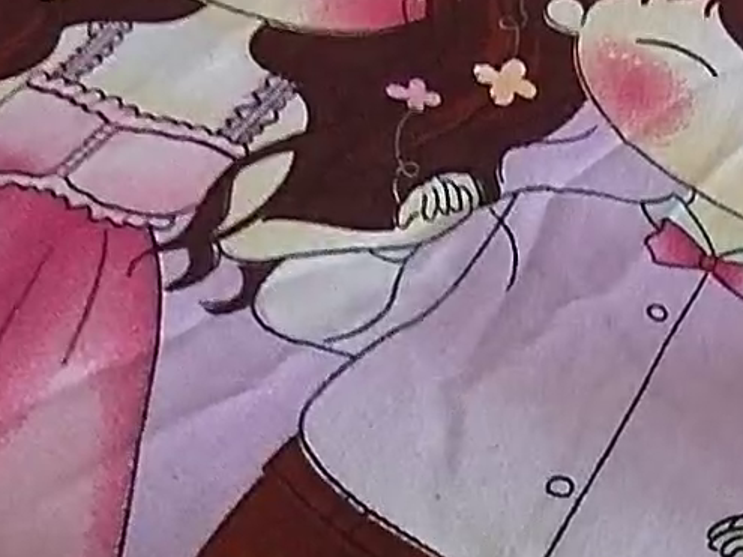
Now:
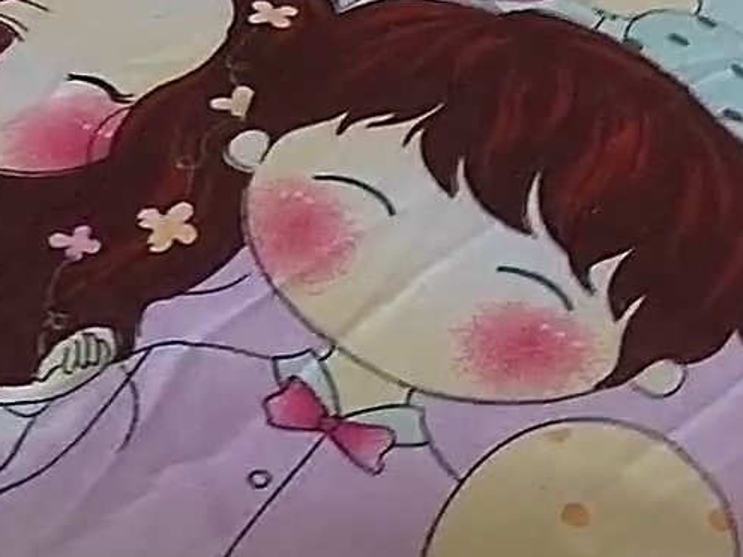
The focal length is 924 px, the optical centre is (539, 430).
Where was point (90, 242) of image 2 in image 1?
[429, 94]
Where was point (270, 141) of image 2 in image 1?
[584, 8]
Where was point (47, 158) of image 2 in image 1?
[360, 18]
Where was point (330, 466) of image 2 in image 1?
[719, 300]
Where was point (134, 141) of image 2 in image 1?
[449, 4]
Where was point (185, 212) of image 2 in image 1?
[519, 69]
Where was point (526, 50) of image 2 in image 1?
out of view
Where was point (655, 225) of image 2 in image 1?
out of view
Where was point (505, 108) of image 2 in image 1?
out of view
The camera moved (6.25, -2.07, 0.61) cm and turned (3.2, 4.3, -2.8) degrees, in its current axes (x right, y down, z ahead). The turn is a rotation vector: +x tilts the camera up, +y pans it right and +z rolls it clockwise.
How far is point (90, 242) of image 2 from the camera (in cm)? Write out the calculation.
Match in image 1: (429, 94)
Lens distortion: too large to triangulate
Depth by eye ≈ 17.8 cm
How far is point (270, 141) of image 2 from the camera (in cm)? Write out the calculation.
Match in image 1: (584, 8)
Lens distortion: too large to triangulate
Depth by eye ≈ 20.3 cm
